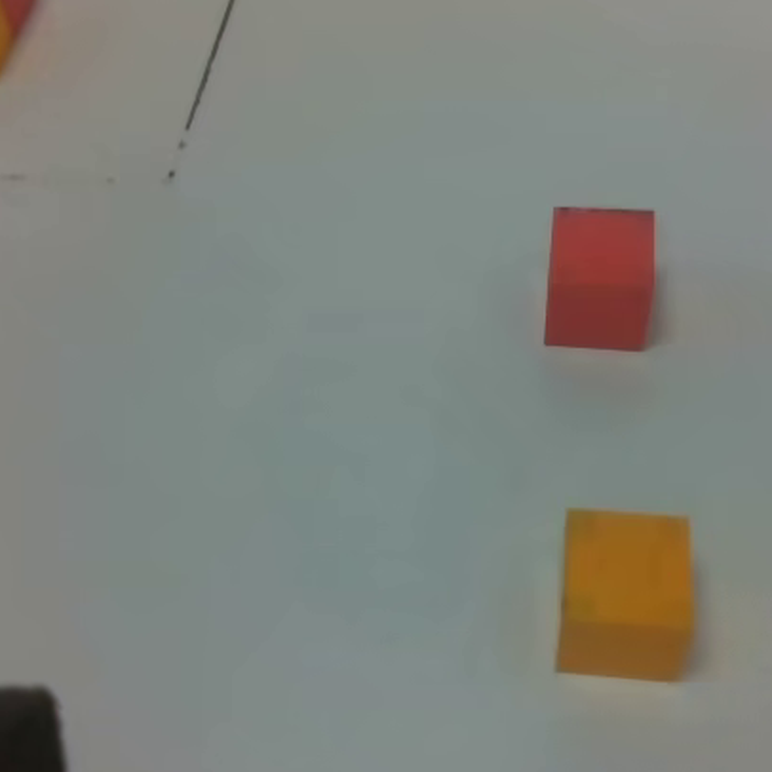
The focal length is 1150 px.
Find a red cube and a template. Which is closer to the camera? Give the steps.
Red cube: pixel (599, 276), depth ~ 43.9 cm
Template: pixel (101, 94), depth ~ 57.1 cm
Compare the depths: 43.9 < 57.1
Closer to the camera: red cube
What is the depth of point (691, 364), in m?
0.46
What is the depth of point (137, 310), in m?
0.48
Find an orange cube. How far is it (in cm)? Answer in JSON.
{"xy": [628, 592], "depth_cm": 35.7}
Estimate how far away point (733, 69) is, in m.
0.59
